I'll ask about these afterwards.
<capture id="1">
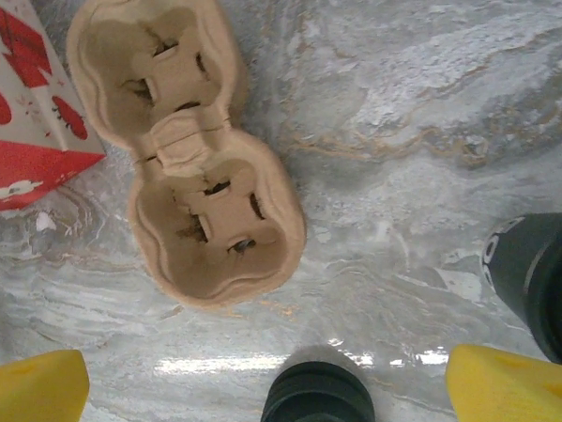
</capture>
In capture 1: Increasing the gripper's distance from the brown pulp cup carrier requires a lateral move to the right.
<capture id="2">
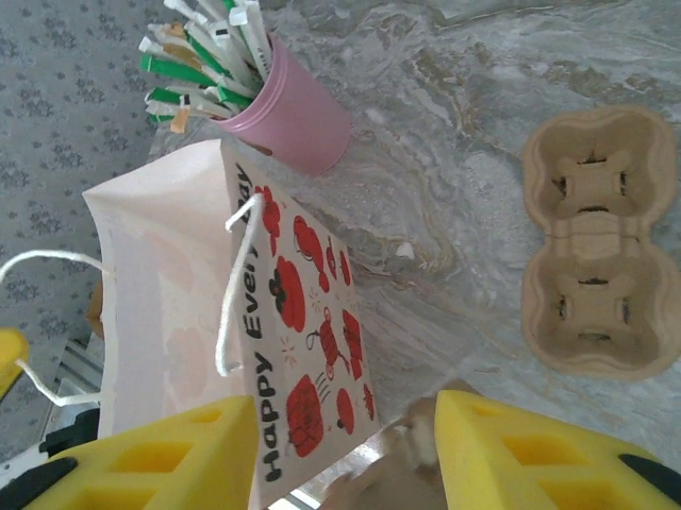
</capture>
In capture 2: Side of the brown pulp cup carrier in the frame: right.
